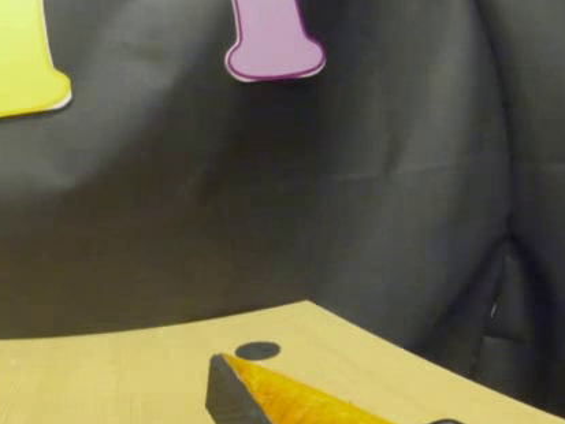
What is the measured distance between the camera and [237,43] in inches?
22.02

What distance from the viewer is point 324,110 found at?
24.28 inches

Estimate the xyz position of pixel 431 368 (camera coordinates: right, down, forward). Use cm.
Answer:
(17.4, 18.1, 42.2)

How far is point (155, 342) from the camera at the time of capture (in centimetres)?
52.0

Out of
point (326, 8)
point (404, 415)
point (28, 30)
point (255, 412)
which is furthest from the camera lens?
point (326, 8)

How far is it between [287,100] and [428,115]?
245 millimetres

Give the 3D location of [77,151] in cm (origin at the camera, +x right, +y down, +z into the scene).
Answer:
(-25.4, -8.7, 50.3)

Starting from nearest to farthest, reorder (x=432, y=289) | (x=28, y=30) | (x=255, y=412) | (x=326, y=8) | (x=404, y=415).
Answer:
(x=255, y=412) < (x=404, y=415) < (x=28, y=30) < (x=326, y=8) < (x=432, y=289)

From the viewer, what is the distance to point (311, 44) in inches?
23.51

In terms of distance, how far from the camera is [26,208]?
48.4 centimetres

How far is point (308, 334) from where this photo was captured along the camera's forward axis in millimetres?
538

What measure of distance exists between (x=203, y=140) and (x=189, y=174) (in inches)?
2.11

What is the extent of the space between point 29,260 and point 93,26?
0.373 metres

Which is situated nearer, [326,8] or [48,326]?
[48,326]

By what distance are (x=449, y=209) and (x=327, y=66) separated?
32.2 centimetres

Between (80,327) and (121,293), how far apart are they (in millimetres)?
80

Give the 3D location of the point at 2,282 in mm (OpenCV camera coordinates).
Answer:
(-354, 114, 483)

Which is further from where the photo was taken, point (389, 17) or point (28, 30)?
point (389, 17)

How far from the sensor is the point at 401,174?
26.24 inches

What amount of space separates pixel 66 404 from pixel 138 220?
0.916 ft

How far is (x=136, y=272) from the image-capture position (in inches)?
21.86

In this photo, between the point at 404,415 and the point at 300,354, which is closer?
the point at 404,415

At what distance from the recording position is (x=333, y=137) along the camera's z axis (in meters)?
0.626
